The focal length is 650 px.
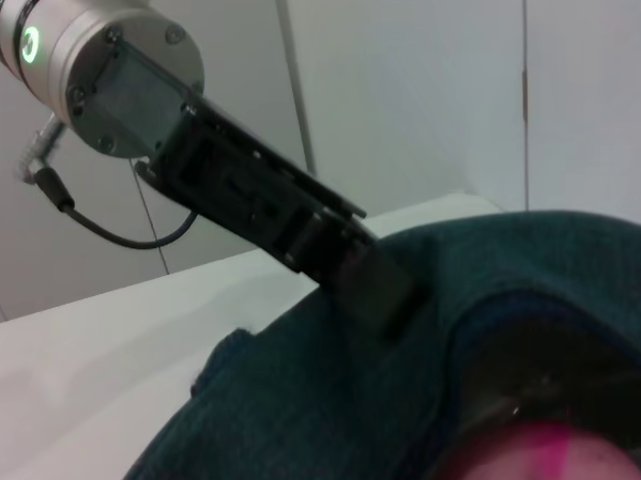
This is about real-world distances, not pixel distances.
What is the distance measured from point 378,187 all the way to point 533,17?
1.717ft

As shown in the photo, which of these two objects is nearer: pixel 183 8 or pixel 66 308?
pixel 66 308

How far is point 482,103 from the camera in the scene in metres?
0.636

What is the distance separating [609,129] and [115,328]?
0.459 m

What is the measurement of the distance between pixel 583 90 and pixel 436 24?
0.758 ft

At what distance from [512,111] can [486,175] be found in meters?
0.107

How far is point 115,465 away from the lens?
0.464 metres

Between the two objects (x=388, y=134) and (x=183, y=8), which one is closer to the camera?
(x=388, y=134)

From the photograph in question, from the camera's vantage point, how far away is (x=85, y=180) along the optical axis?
4.604ft

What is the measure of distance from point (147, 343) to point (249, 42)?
33.83 inches

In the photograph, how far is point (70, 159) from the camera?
137.2 centimetres

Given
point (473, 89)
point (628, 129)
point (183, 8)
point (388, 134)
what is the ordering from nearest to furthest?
1. point (628, 129)
2. point (473, 89)
3. point (388, 134)
4. point (183, 8)

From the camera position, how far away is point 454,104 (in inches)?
27.26

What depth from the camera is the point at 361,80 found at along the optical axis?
95.0 cm

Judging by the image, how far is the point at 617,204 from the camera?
0.509 meters

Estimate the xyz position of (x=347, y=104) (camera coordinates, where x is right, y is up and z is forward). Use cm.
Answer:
(4.3, 21.8, 104.0)

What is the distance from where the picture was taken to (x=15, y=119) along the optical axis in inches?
51.25

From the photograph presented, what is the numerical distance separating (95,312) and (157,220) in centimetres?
87.1

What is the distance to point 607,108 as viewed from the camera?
47.2 cm

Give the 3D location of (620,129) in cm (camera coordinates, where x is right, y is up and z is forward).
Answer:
(21.7, 8.0, 46.9)

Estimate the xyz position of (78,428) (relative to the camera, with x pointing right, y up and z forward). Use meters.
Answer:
(-0.185, -0.144, 0.503)

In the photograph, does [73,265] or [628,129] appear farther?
[73,265]

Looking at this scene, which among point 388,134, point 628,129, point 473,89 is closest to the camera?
point 628,129
